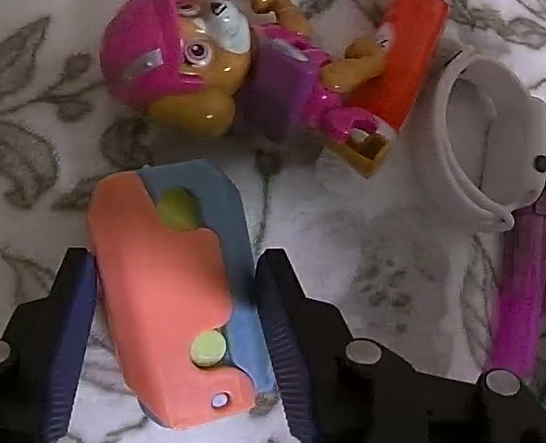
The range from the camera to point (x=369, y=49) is 0.13 m.
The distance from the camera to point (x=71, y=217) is 0.13 m.
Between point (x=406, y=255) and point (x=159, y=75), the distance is 0.10 m.
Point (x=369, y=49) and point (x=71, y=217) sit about 0.10 m from each other.
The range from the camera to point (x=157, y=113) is 0.12 m.
